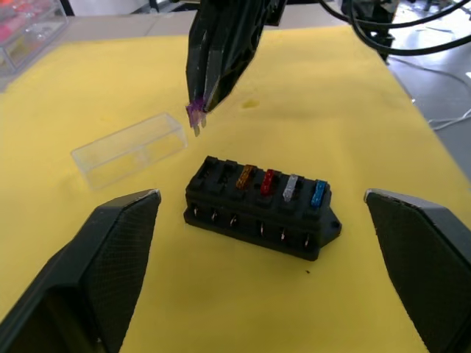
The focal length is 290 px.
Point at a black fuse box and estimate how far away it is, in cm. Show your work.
Location: (238, 201)
Opposite edges: (189, 183), (340, 228)
Size in pixels = sqrt((340 - 189)**2 + (228 - 183)**2) = 158 px
Actual size ~ 10.6 cm
Depth = focal length * actual size / size in pixels = 290 * 10.6 / 158 = 19.5 cm
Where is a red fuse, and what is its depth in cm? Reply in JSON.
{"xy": [266, 189], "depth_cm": 18.7}
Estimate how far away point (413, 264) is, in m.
0.07
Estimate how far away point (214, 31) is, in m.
0.15
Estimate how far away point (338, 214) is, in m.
0.21
